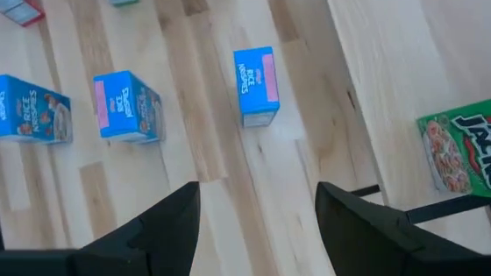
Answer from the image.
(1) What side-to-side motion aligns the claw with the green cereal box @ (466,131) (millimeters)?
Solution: Right: 170 mm.
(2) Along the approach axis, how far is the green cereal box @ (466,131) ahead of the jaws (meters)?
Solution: 0.113 m.
